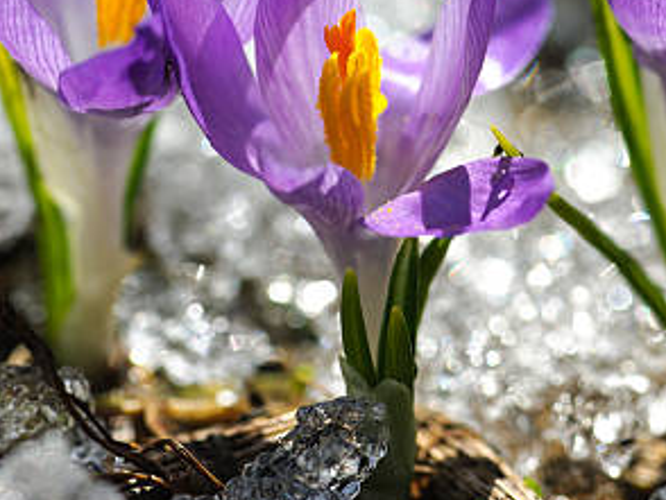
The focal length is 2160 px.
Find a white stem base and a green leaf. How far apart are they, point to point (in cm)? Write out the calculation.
White stem base: pixel (87, 218), depth ≈ 27.7 cm
Green leaf: pixel (628, 89), depth ≈ 27.2 cm
Difference across the image ≈ 7.1 cm
Depth difference = 27.7 - 27.2 = 0.5 cm
Total distance = √(difference across the image² + depth difference²) = √(7.1² + 0.5²) = 7.1 cm
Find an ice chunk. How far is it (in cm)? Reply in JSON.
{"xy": [313, 467], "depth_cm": 24.2}
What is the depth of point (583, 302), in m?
0.305
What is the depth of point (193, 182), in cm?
33.3
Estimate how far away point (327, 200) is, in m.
0.237
